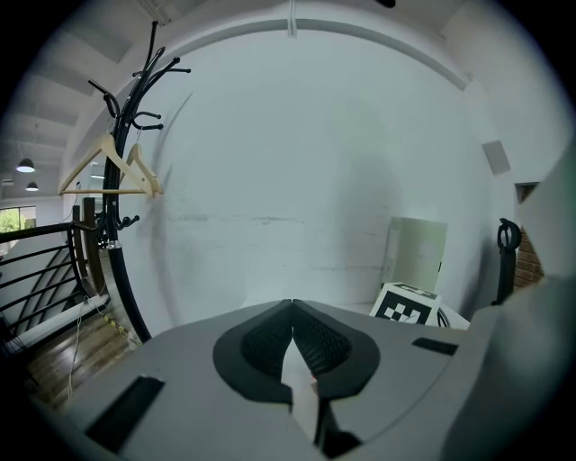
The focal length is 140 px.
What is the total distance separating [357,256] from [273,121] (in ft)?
1.74

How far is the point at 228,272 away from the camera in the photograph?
0.45m

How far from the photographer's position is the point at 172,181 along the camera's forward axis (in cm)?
42.5

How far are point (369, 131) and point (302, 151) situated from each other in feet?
0.83

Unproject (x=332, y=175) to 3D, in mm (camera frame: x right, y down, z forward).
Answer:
(130, -174, 391)

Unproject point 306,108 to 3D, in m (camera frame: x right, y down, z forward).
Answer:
(0.055, -0.419, 0.369)

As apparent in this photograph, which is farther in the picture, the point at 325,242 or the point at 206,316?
the point at 206,316

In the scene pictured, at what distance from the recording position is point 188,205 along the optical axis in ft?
1.41

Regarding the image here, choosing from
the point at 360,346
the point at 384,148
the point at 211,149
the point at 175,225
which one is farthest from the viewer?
the point at 175,225

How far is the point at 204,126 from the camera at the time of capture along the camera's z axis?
393mm

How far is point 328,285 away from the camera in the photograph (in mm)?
430

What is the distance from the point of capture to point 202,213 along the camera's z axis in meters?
0.43

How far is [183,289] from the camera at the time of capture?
1.561 feet

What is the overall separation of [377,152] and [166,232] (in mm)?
853

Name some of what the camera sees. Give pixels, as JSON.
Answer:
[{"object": "coat stand", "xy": [118, 180]}]

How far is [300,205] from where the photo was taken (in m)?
0.41

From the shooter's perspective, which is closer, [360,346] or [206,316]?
[360,346]

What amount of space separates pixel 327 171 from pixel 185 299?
0.76m
